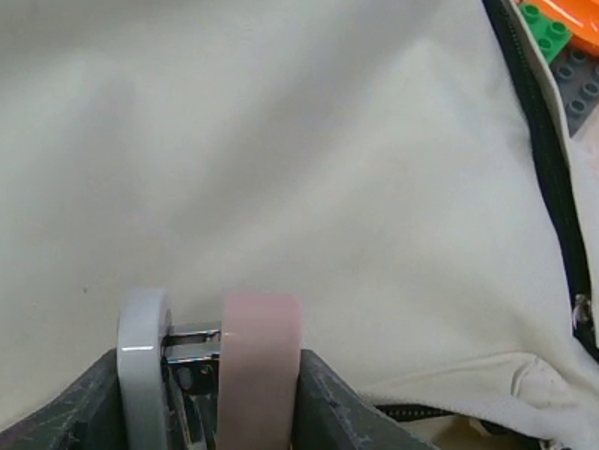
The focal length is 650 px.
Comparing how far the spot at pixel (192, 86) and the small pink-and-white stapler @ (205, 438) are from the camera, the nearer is the small pink-and-white stapler @ (205, 438).
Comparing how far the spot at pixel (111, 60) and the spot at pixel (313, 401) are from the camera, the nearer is the spot at pixel (313, 401).
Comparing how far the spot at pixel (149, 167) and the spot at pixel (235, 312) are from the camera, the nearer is the spot at pixel (235, 312).
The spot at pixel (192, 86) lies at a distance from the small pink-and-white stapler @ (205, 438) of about 127 mm.
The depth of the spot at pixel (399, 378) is 215 mm.
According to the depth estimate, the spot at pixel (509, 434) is 208 mm from the camera.
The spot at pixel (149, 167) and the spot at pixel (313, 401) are 124 mm apart.
